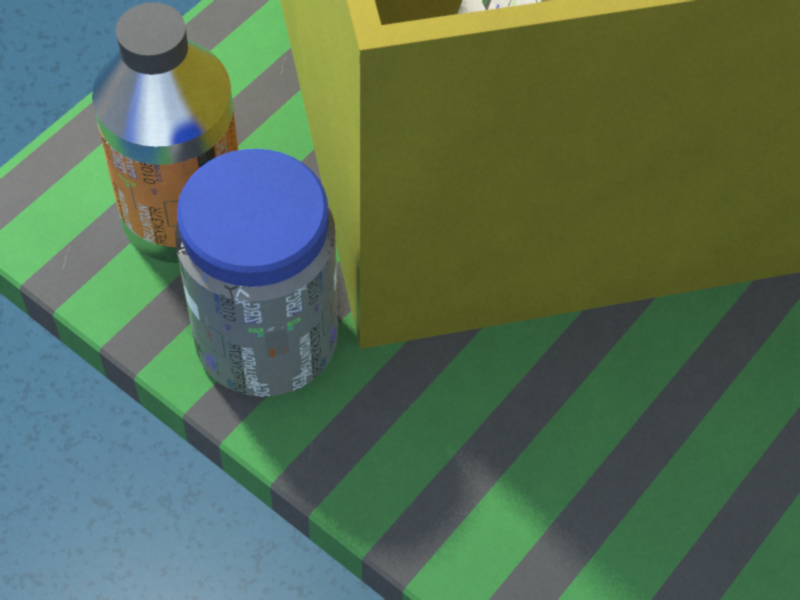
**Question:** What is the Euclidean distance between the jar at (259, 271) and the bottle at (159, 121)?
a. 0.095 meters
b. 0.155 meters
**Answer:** a

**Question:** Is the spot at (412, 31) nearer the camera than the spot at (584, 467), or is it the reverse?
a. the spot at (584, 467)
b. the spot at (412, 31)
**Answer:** b

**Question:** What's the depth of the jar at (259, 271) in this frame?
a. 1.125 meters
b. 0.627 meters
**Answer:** b

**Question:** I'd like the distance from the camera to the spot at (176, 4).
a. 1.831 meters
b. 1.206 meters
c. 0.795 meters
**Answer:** a

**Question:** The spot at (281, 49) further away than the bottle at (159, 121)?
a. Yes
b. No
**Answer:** a

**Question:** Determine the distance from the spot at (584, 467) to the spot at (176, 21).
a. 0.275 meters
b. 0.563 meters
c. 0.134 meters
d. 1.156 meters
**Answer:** a

